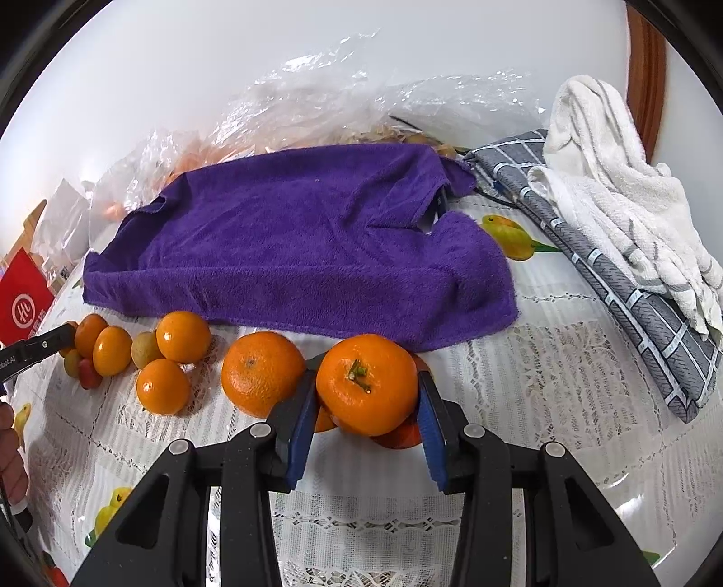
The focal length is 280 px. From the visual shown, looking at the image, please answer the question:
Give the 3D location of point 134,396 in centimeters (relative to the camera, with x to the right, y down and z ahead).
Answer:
(-15.2, 5.9, 13.0)

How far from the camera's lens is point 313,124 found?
278mm

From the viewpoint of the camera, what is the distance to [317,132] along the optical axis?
0.275 metres

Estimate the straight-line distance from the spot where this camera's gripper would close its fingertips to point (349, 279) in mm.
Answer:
50

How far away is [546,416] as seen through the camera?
10.9cm

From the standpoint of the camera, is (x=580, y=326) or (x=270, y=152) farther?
(x=270, y=152)

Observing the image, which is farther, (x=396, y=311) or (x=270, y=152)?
(x=270, y=152)

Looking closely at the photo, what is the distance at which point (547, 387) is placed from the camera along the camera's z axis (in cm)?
11.8

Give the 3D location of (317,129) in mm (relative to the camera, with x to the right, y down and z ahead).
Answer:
(-57, -207, 275)

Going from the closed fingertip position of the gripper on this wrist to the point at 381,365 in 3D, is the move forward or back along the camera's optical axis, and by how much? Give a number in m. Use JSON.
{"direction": "back", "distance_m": 0.028}

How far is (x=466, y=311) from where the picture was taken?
0.138 metres

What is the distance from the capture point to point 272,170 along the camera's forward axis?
28.3cm

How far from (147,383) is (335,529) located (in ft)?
0.382

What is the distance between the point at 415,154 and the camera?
0.810ft

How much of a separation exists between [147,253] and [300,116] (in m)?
0.245

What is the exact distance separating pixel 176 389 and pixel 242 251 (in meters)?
0.123

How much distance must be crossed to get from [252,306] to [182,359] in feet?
0.170

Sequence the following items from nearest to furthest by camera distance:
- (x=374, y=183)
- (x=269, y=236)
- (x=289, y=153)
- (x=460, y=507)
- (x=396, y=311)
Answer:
(x=460, y=507) → (x=396, y=311) → (x=269, y=236) → (x=374, y=183) → (x=289, y=153)

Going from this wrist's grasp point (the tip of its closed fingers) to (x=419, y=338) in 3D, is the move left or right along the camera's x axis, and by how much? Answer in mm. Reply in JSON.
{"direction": "right", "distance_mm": 25}

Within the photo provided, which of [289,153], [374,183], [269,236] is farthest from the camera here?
[289,153]

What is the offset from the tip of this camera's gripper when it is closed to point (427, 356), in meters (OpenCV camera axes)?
(0.030, -0.011, 0.010)

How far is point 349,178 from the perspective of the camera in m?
0.263

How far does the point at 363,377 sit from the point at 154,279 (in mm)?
157

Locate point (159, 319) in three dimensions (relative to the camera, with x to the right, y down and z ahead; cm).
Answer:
(-15.7, 0.9, 17.0)

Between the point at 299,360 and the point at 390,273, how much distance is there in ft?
0.185

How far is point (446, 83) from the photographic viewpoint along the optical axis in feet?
0.687

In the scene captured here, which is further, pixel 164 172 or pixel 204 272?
pixel 164 172
